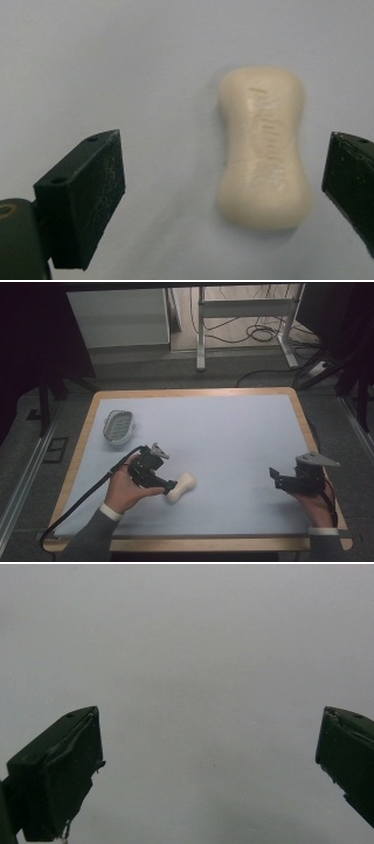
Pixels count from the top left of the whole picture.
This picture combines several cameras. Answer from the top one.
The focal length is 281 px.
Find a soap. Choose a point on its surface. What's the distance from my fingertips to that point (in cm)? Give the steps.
Where the fingertips would meet: pixel (218, 143), depth ≈ 10.8 cm
Soap: pixel (264, 147), depth ≈ 14.6 cm
Forward = object depth − fingertip depth = 14.6 − 10.8 = 3.8 cm
Right of the fingertips ≈ 2.6 cm
Down from the fingertips ≈ 0.1 cm
Total distance = √(forward² + right² + down²) = √(3.8² + 2.6² + 0.1²) = 4.6 cm
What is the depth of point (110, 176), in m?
0.092
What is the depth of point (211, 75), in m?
0.189
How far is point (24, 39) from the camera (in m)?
0.190
